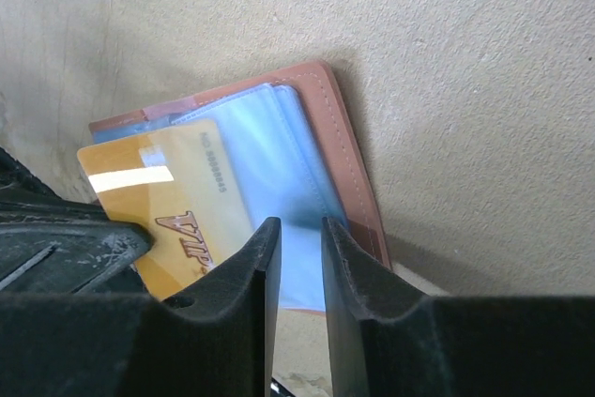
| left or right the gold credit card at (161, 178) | Left. |
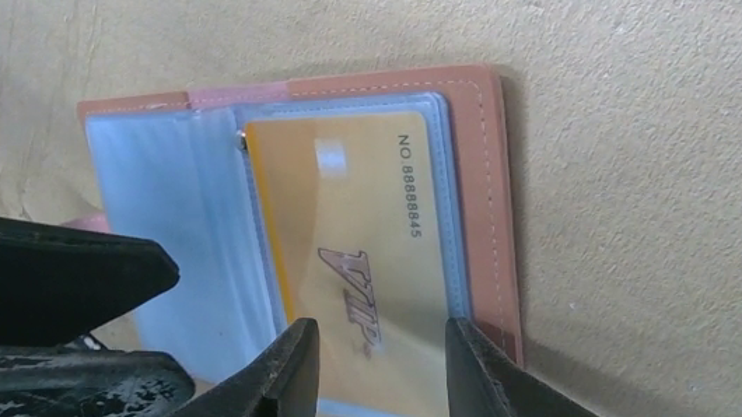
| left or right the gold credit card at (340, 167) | Left. |
